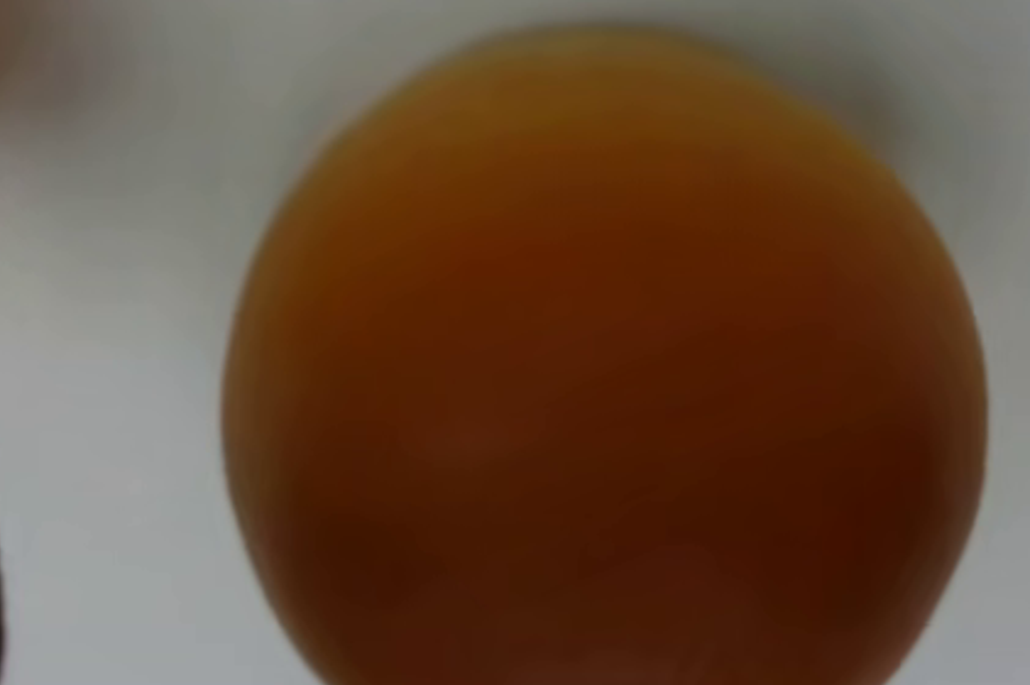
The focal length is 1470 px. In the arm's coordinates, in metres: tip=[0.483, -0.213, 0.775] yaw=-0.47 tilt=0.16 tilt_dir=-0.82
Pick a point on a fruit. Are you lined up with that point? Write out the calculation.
Fruit: at (610, 360)
Where the gripper would land: (566, 503)
Error right in the image ≈ 0.004 m
Error up in the image ≈ 0.011 m
Image right, in the arm's axes = (cos(yaw), sin(yaw)) = (cos(-0.47), sin(-0.47)) = (0.892, -0.453)
Image up, in the arm's axes = (-sin(yaw), cos(yaw)) = (0.453, 0.892)
Move = error right × image right + error up × image up = 0.004 × (0.892, -0.453) + 0.011 × (0.453, 0.892) = (0.009, 0.008) m
Target = tip + move = (0.483, -0.213) + (0.009, 0.008) = (0.492, -0.205) m
Length of the move = √(0.009² + 0.008²) = 0.012 m
Lined up (within 0.02 m)? 0.012 < 0.02, so yes
